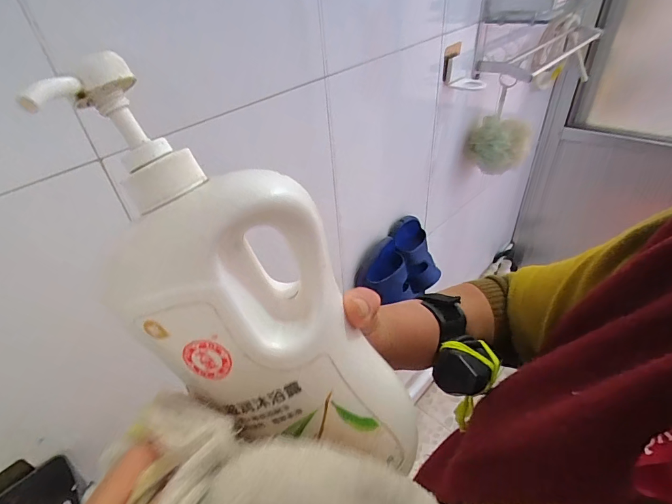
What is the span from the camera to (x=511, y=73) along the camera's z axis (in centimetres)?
79.9

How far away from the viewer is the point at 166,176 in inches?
6.36

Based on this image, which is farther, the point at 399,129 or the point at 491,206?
the point at 491,206

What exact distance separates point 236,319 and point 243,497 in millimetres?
71

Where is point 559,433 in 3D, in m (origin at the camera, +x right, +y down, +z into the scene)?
(0.128, 0.105, 0.215)

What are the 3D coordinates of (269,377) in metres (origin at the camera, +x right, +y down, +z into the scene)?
(-0.033, 0.061, 0.178)

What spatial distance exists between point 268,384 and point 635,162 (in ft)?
5.072

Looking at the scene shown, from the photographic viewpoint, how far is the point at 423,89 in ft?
2.896

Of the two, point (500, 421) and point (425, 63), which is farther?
point (425, 63)

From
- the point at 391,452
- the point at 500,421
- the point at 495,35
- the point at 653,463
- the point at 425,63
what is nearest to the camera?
the point at 653,463

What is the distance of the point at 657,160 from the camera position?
1224mm

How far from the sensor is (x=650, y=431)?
0.600 feet

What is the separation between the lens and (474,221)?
1.489m

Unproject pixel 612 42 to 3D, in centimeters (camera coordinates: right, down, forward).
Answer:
(81.1, -61.6, 112.5)

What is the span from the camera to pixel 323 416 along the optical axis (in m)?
0.191

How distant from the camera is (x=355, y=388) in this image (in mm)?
202

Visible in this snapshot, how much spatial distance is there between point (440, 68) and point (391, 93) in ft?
0.397

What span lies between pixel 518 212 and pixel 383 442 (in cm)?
145.1

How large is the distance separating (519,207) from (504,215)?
57 millimetres

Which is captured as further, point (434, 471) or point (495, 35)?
point (495, 35)

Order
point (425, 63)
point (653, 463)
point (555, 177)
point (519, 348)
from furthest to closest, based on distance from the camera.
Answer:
1. point (555, 177)
2. point (425, 63)
3. point (519, 348)
4. point (653, 463)

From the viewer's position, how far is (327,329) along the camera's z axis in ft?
0.630

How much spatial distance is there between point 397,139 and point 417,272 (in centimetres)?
47.6
